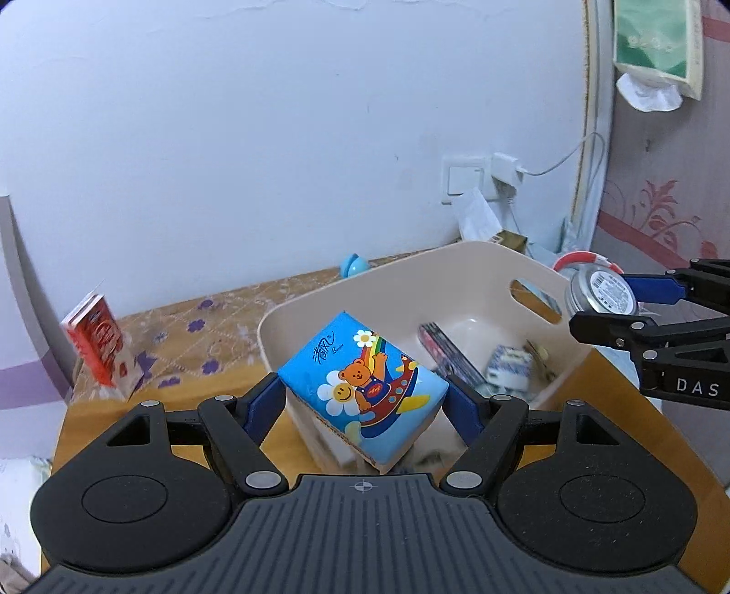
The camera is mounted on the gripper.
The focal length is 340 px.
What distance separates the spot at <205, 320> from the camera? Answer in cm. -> ~47.7 centimetres
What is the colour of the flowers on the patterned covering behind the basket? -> Purple
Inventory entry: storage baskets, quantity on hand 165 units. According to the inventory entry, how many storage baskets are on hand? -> There are 165 units on hand.
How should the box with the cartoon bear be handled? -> It should be gripped gently by its opposite sides so that it is not crushed.
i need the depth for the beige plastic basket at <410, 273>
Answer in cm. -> ~36.5 centimetres
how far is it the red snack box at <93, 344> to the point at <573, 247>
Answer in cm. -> ~91.0 centimetres
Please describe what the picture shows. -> A black robotic gripper holds a box decorated with a cartoon bear above an open basket containing several small items, while a second gripper appears at the right edge.
